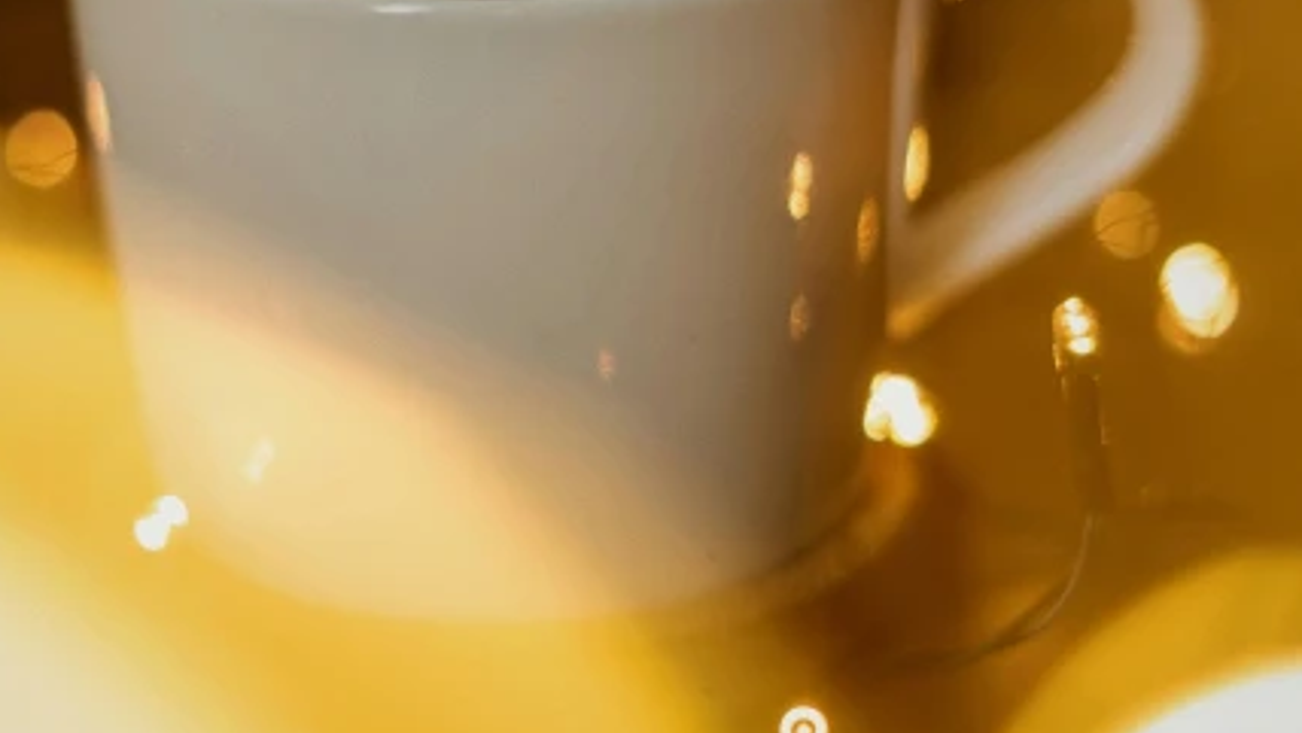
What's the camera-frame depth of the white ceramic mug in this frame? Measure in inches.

Approximately 10.6 inches

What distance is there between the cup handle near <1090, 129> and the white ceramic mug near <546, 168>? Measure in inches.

Approximately 2.7 inches

